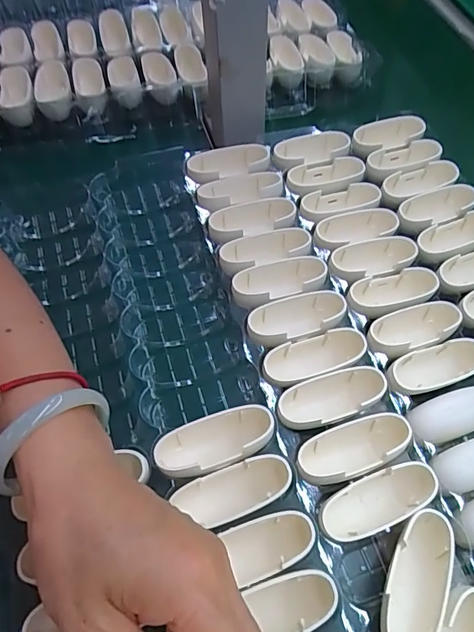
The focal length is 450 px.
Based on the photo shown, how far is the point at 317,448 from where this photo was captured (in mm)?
265

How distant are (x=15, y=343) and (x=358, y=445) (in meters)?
0.203

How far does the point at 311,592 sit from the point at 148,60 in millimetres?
483

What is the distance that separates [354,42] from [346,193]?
0.752 ft

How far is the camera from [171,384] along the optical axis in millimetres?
297

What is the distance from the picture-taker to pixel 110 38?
0.480 metres

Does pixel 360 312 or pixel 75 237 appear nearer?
pixel 360 312

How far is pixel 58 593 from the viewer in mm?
167

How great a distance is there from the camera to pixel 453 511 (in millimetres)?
237

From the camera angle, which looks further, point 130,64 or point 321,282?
point 130,64

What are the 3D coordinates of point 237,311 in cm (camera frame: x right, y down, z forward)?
(0.1, -0.3, 30.8)

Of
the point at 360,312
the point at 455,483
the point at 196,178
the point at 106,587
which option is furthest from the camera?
the point at 196,178

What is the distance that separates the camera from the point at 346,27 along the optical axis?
19.52 inches

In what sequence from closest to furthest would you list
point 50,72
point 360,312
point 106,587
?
point 106,587, point 360,312, point 50,72

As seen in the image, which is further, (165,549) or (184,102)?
(184,102)

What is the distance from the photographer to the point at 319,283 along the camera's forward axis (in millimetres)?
315

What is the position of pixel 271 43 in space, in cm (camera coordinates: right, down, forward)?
(3.9, -29.0, 48.1)

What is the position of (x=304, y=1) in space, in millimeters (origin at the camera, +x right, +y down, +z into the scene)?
(81, -371, 530)

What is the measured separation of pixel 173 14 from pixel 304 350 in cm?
40.9

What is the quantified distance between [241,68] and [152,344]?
229 millimetres

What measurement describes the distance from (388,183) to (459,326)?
14.8 cm

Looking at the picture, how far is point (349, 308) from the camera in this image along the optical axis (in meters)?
0.302

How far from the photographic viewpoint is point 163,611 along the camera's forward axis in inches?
6.18
